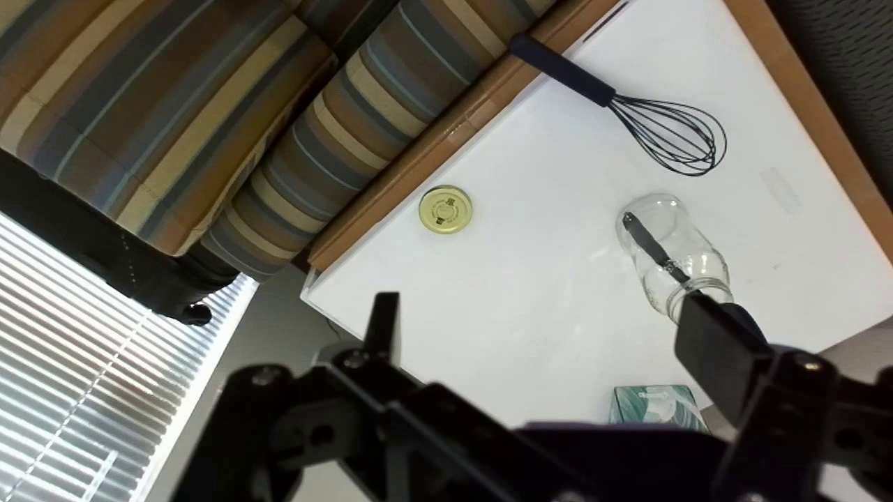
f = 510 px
Input: Would a gripper nudging the whisk straight to the image's closest side edge push it right or left?
Output: right
Input: Tap the gold jar lid on its left side, camera view. Does the gold jar lid end up closer or farther, relative to the whisk?
Output: closer
Input: Scanning upward from the bottom edge of the image, which of the whisk or the handle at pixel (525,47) do you hit last?
Output: the handle
